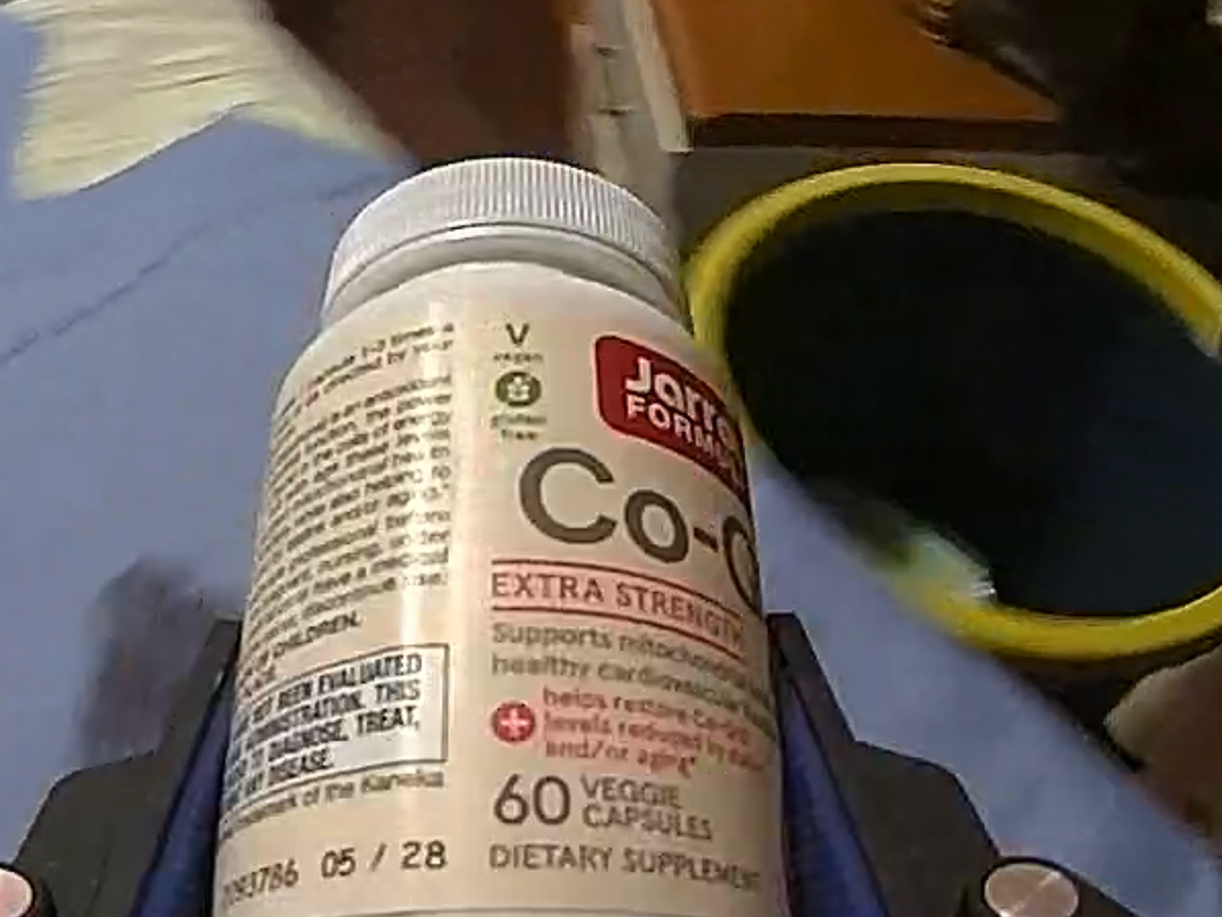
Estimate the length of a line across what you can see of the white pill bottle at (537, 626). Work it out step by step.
Real span ≈ 4.2 cm
Endpoints: (246, 626), (764, 626)
Apparent span = 764 − 246 = 518 px
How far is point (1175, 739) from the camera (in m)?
0.615
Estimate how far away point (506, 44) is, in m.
2.087
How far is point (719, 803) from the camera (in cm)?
8.4
